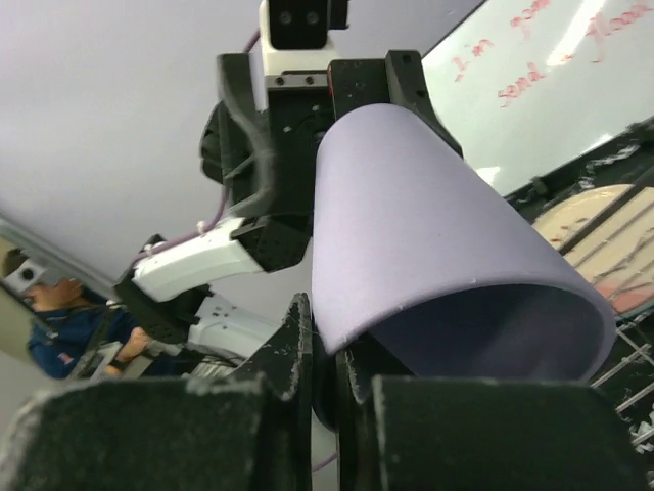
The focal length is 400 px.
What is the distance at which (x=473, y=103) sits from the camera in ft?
2.257

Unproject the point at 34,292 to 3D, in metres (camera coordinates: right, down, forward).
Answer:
(-0.609, 0.086, 0.812)

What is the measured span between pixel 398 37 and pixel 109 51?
1.645ft

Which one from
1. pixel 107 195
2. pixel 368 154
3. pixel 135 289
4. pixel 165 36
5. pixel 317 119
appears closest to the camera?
pixel 368 154

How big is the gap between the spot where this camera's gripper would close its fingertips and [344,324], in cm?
5.4

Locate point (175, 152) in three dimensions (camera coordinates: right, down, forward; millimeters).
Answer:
(-291, -181, 744)

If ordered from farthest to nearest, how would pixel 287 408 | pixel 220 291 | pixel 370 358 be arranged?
pixel 220 291
pixel 370 358
pixel 287 408

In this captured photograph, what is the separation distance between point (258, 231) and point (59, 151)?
1.844 ft

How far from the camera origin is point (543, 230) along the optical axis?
588 millimetres

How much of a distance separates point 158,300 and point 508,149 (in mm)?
595

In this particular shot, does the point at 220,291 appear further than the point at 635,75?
Yes

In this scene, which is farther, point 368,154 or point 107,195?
point 107,195

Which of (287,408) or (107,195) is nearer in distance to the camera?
(287,408)

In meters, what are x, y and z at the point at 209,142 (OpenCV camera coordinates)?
(-0.099, -0.087, 0.325)

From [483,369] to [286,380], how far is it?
9.1cm

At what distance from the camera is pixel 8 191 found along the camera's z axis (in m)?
0.723

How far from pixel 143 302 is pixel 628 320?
55.9 cm

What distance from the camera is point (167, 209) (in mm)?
779

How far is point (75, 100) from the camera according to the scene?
68.6 cm

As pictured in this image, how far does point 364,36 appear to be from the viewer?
716 millimetres

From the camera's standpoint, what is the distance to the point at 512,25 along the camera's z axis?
620 millimetres

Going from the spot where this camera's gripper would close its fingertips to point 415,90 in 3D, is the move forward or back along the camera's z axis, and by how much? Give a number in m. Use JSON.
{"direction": "forward", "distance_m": 0.092}

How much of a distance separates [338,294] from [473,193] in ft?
0.167

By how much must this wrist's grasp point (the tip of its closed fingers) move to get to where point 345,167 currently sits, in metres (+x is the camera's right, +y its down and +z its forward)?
(0.007, -0.050, 0.002)

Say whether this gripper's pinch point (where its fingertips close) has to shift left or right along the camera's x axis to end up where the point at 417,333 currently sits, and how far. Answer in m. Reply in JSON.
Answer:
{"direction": "right", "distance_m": 0.035}

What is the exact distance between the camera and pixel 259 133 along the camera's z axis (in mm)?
218

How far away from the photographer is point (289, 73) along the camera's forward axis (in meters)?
0.262
